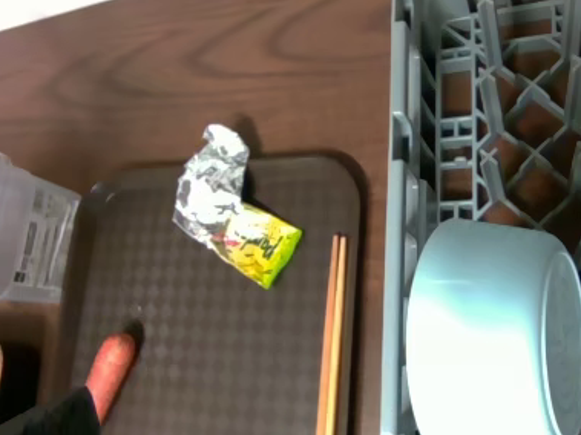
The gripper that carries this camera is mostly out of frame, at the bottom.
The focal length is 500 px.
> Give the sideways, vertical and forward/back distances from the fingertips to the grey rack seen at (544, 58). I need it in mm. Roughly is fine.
137 mm right, then 44 mm up, then 330 mm forward
